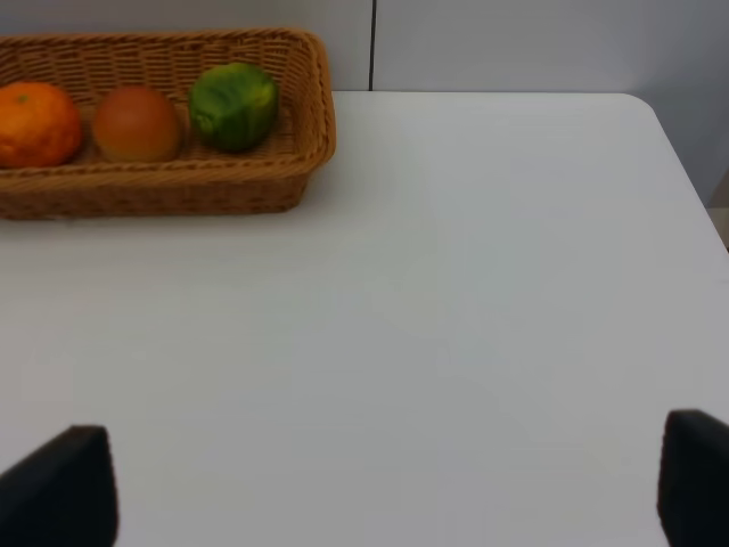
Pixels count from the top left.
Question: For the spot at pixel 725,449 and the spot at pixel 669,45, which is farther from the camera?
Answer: The spot at pixel 669,45.

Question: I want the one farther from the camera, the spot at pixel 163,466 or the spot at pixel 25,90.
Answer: The spot at pixel 25,90.

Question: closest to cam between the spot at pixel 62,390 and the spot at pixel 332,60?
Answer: The spot at pixel 62,390.

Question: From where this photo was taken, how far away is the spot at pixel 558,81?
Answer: 63.2 centimetres.

